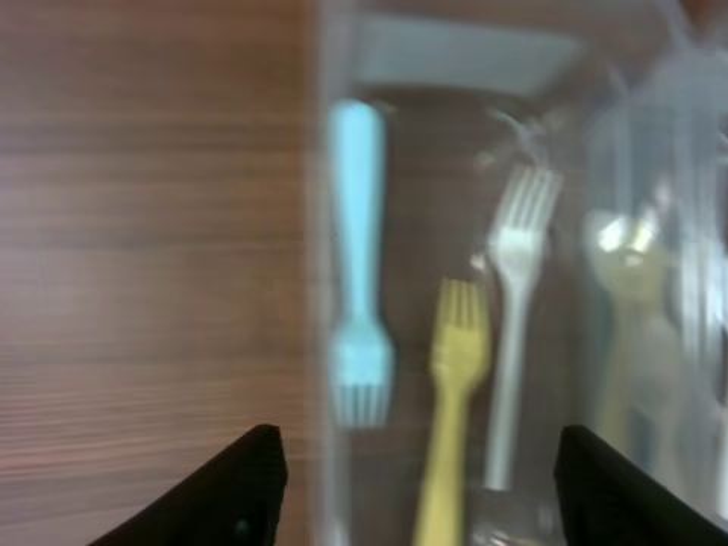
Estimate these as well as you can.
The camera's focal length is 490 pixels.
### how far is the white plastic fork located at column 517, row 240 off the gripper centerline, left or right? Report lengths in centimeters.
right 5.0

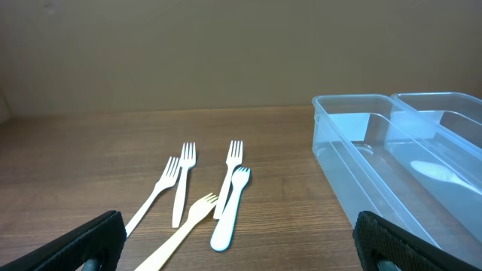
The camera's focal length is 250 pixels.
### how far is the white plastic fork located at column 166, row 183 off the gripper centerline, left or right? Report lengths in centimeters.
left 11.5

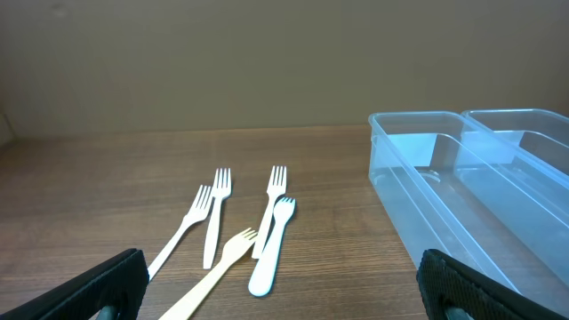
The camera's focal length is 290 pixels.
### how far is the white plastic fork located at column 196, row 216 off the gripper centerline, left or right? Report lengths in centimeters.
left 11.5

